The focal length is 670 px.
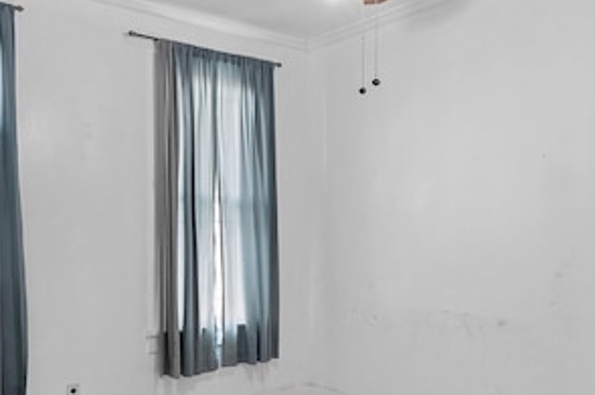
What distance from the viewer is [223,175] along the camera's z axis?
4557mm

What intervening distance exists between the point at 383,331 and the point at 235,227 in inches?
48.1

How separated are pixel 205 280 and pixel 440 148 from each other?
5.61ft

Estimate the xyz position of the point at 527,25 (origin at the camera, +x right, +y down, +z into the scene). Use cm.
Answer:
(124, -92, 373)

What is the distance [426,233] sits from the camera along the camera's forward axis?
166 inches

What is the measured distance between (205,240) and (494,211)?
1.82m

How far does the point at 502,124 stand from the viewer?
382 centimetres

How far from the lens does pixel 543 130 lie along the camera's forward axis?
361 cm

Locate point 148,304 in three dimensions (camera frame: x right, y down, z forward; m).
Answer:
(-0.94, 0.68, 4.18)

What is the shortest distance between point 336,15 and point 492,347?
237 cm

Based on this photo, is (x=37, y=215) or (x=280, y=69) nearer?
(x=37, y=215)

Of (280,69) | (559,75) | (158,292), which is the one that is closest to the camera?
(559,75)

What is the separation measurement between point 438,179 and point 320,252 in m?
1.21

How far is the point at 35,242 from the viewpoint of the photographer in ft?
12.4

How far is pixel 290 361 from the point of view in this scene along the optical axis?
4880 millimetres

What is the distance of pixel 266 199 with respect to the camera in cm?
471

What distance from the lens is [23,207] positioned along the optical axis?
374 cm

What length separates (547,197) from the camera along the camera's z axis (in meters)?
3.57

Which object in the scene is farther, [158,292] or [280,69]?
[280,69]

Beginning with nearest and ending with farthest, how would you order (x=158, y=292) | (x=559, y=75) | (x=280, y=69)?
(x=559, y=75), (x=158, y=292), (x=280, y=69)

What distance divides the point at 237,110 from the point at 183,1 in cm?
79

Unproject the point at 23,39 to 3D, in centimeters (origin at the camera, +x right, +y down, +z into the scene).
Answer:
(-154, -88, 384)

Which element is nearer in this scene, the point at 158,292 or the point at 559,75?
the point at 559,75
